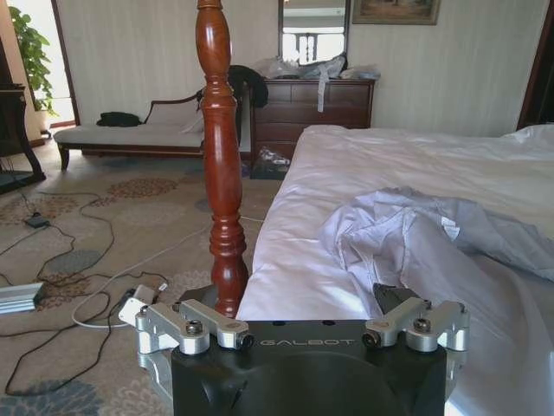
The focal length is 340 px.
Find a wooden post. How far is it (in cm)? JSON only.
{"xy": [222, 159], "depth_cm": 85.1}
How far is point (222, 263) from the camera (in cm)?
94.2
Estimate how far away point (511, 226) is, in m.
0.55
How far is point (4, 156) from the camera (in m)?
4.01
